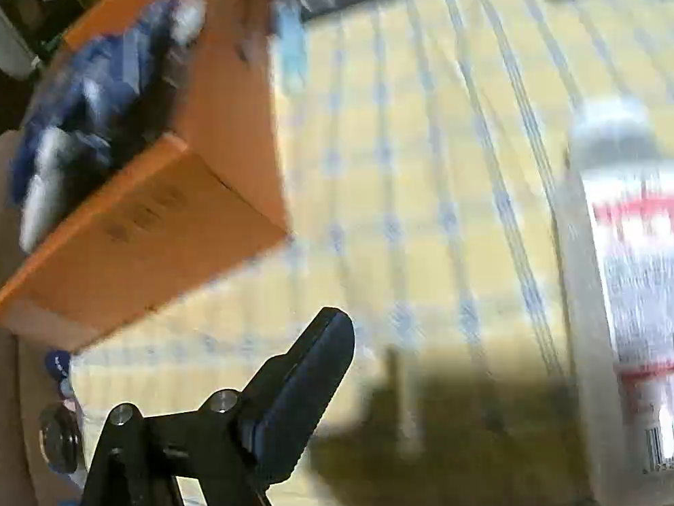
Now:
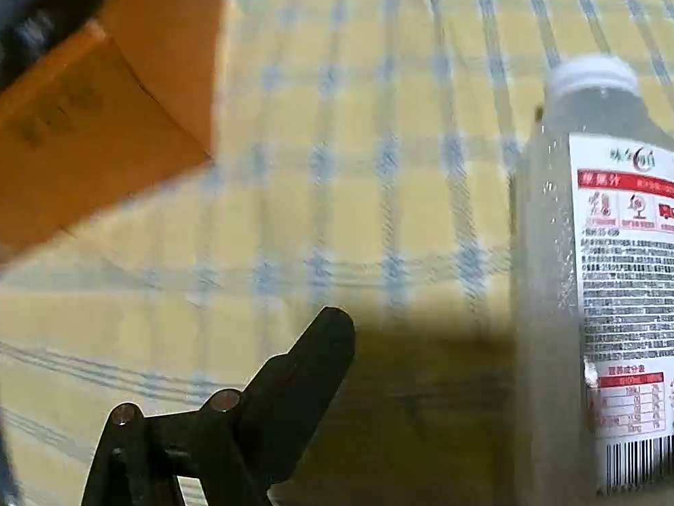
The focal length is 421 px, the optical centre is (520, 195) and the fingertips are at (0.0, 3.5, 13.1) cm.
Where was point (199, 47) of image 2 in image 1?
[260, 139]
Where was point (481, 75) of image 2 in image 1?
[517, 132]
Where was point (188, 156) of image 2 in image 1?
[266, 236]
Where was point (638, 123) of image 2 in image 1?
[646, 155]
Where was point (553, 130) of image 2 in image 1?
[577, 174]
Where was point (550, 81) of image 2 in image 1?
[572, 130]
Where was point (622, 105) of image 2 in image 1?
[631, 141]
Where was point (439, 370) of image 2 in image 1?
[517, 390]
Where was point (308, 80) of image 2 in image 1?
[365, 158]
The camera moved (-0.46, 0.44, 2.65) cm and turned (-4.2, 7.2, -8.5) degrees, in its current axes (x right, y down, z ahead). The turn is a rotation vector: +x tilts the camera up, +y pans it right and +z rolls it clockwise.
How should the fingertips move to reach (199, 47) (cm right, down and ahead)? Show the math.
Same point in image 1: (260, 139)
Lens distortion: too large to triangulate
Depth by eye ≈ 14.9 cm
Right of the camera ≈ -15.5 cm
Down from the camera ≈ -7.1 cm
Offset = (right, down, depth) − fingertips = (-15.5, -7.1, 14.9) − (0.0, 3.5, 13.1) = (-15.5, -10.6, 1.8) cm
Between the fingers? no
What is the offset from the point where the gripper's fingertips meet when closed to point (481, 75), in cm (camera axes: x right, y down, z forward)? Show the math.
Same point in image 1: (517, 132)
Lens distortion: too large to triangulate
Depth by eye ≈ 19.3 cm
Right of the camera = (x − centre x) × depth ÷ focal length = (481 − 520) × 19.3 ÷ 421 = -1.8 cm
Down from the camera = (y − centre y) × depth ÷ focal length = (75 − 195) × 19.3 ÷ 421 = -5.5 cm
Offset = (right, down, depth) − fingertips = (-1.8, -5.5, 19.3) − (0.0, 3.5, 13.1) = (-1.8, -9.0, 6.2) cm
Between the fingers? no
